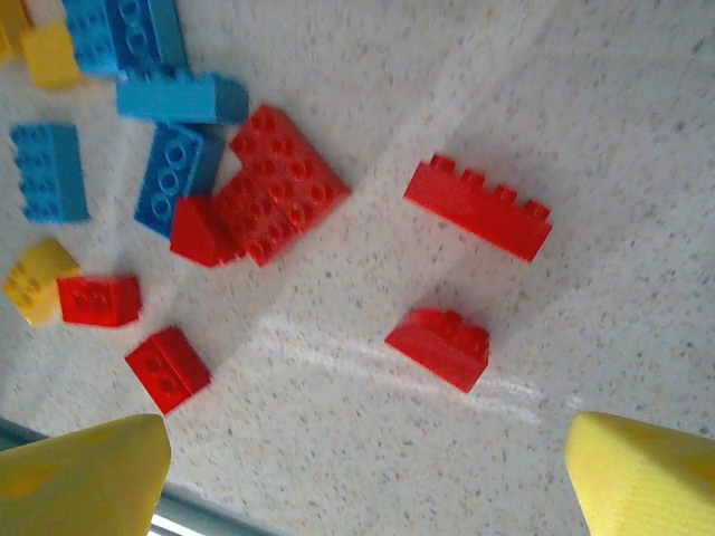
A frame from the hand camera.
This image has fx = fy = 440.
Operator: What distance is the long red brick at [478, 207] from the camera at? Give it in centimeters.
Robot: It's 19.2 centimeters away.
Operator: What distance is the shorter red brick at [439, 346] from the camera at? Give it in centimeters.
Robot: It's 20.9 centimeters away.
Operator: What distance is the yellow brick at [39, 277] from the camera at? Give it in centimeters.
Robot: It's 29.9 centimeters away.
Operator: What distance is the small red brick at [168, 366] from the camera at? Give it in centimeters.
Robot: It's 27.7 centimeters away.
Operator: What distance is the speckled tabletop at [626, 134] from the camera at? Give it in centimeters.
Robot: It's 19.5 centimeters away.
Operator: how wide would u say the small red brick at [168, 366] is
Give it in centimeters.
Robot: About 3.8 centimeters, judging by the image.
